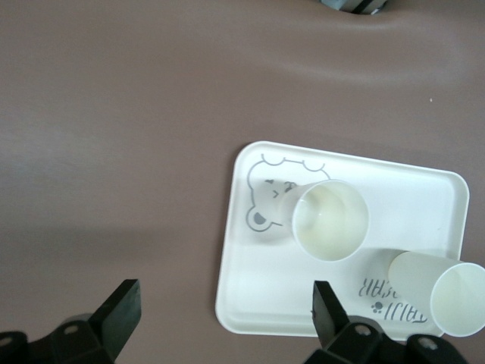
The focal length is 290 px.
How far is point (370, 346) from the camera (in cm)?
9.5
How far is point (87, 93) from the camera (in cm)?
31.0
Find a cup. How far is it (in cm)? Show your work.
Location: (445, 287)
Edge pixels: (432, 319), (444, 258)
Size in pixels = sqrt((444 - 432)^2 + (319 - 258)^2) = 62 px
Real size ≈ 6.5 cm
Depth = focal length * real size / size in pixels = 290 * 6.5 / 62 = 30.4 cm
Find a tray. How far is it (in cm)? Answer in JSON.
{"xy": [418, 204], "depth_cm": 37.4}
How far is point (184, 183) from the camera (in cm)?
32.9
